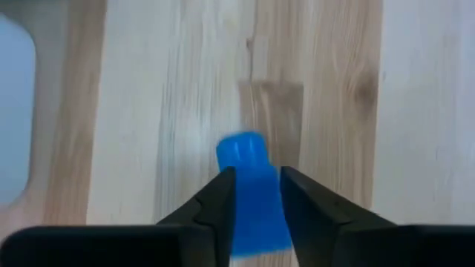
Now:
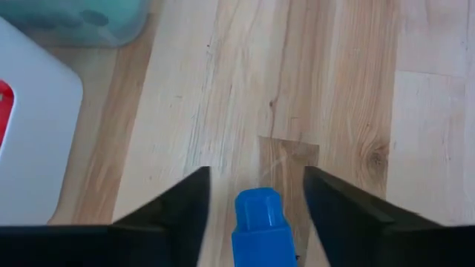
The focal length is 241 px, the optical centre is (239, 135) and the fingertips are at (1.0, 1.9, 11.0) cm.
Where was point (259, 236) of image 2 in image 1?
[244, 178]
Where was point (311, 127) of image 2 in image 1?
[293, 64]
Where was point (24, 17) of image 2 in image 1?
out of view
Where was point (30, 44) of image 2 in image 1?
out of view
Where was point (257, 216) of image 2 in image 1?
[240, 159]
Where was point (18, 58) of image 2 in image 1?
out of view
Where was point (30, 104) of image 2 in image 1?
out of view
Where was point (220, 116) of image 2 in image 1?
[193, 64]
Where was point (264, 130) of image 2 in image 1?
[242, 74]
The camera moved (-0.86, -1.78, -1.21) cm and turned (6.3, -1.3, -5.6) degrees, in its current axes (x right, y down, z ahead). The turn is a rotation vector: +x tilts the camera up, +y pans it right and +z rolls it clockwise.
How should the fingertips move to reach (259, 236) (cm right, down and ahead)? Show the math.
In image 1: (244, 178)
Lens distortion: small
With the camera's turn undone = (244, 178) rotated by (-6.3, 1.3, 5.6) degrees = (244, 207)
Shift in y = 207 - 236 = -29 px
Pixels from centre = 207 - 135 = 72 px
Depth = (focal length · move down - pixels from centre · move ahead) / shift = (241 · (-1.78) - 72 · (-1.21)) / (-29) = (-428.98 - (-87.12)) / (-29) = -341.86 / (-29) = 11.8 cm
Right of the camera = (x - centre x) · depth / focal length = (259 - 239) · 11.8 / 241 = 1.0 cm
Down from the camera = (y - centre y) · depth / focal length = (236 - 135) · 11.8 / 241 = 4.9 cm
Offset = (right, down, depth) - fingertips = (1.0, 4.9, 11.8) - (1.0, 1.9, 11.0) = (0.0, 3.0, 0.8) cm
Would the fingertips close on that exact spot? no
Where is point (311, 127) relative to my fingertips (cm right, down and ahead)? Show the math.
In image 1: (293, 64)
Lens distortion: small
With the camera's turn undone = (293, 64) rotated by (-6.3, 1.3, 5.6) degrees = (303, 97)
Shift in y = 97 - 127 = -30 px
Pixels from centre = 97 - 135 = -38 px
Depth = (focal length · move down - pixels from centre · move ahead) / shift = (241 · (-1.78) - (-38) · (-1.21)) / (-30) = (-428.98 - 45.98) / (-30) = -474.96 / (-30) = 15.8 cm
Right of the camera = (x - centre x) · depth / focal length = (311 - 239) · 15.8 / 241 = 4.7 cm
Down from the camera = (y - centre y) · depth / focal length = (127 - 135) · 15.8 / 241 = -0.5 cm
Offset = (right, down, depth) - fingertips = (4.7, -0.5, 15.8) - (1.0, 1.9, 11.0) = (3.7, -2.4, 4.8) cm
Would the fingertips close on that exact spot? no
